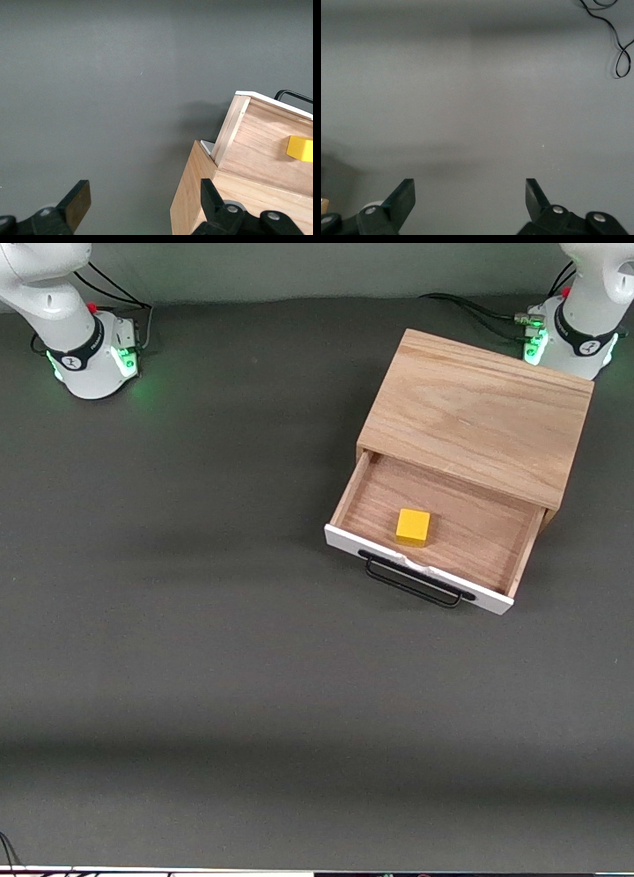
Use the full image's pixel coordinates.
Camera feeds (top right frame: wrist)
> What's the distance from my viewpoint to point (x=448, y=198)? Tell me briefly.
The depth is 0.593m.
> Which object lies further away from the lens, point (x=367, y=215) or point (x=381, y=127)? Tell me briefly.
The farther one is point (x=381, y=127).
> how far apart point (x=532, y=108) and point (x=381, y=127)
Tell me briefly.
That's roughly 0.450m.
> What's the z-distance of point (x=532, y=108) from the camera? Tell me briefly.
0.539m.
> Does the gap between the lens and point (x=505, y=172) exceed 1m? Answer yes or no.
no
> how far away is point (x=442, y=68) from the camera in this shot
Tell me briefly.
Roughly 0.534m from the viewpoint.
